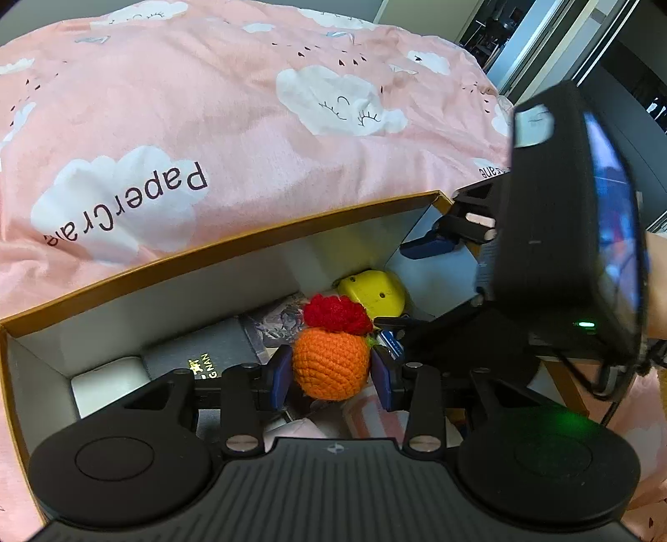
The estimated distance from the white block seen at (x=109, y=382) to the pink cloud-print cover seen at (x=249, y=124) is 233mm.
Of the pink cloud-print cover seen at (x=249, y=124) and the open cardboard box seen at (x=208, y=260), the more distant from the viewpoint is the pink cloud-print cover.
Between the spot at (x=409, y=44) and the white block seen at (x=109, y=382), the one that lies farther from the camera is the spot at (x=409, y=44).
Measured from the camera, the spot at (x=216, y=270) is 146mm away.
